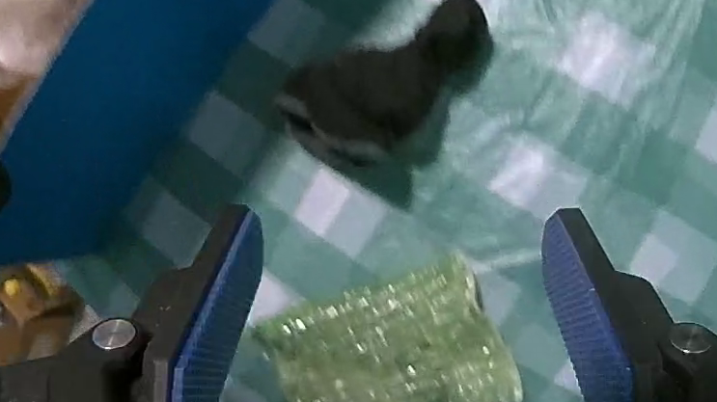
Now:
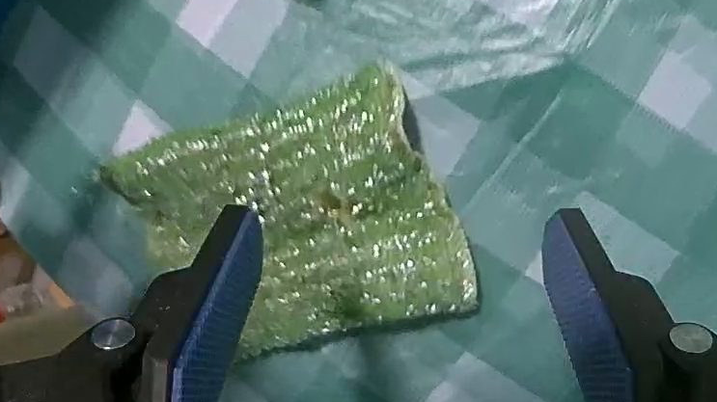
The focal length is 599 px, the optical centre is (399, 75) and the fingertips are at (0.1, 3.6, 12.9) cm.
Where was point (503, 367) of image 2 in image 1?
out of view
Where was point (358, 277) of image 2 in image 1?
[444, 391]
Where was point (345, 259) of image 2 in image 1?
[435, 380]
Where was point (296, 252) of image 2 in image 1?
[401, 378]
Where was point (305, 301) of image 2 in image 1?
out of view
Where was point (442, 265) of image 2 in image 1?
[499, 380]
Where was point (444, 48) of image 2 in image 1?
[497, 240]
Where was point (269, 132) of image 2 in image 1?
[380, 301]
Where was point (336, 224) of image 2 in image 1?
[429, 359]
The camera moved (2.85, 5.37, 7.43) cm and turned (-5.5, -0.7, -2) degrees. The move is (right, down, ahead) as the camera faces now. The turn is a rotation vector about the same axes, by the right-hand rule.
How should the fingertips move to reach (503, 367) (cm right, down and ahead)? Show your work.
Same point in image 1: out of view, so can't triangulate
Depth by eye ≈ 15.6 cm
Right of the camera ≈ 3.0 cm
Down from the camera ≈ 8.4 cm
From the fingertips = (right, down, depth) − fingertips = (3.0, 8.4, 15.6) − (0.1, 3.6, 12.9) = (2.9, 4.8, 2.7) cm
Between the fingers? no
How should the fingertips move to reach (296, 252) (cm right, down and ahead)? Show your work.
Same point in image 1: (401, 378)
Lens distortion: noticeable, but triangulation still works here
Without the rotation = (401, 378) rotated by (5.5, 0.7, 2) degrees = (399, 309)
Parallax in x = 399 − 296 = 103 px
Pixels from centre = 399 − 399 = 0 px
Depth = (focal length × move right − pixels from centre × move ahead) ÷ parallax = (599 × 2.85 − 0 × 7.43) ÷ 103 = (1707.15 − 0) ÷ 103 = 1707.15 ÷ 103 = 16.6 cm
Right of the camera ≈ -3.0 cm
Down from the camera ≈ 5.1 cm
From the fingertips = (right, down, depth) − fingertips = (-3.0, 5.1, 16.6) − (0.1, 3.6, 12.9) = (-3.1, 1.5, 3.7) cm
Between the fingers? no
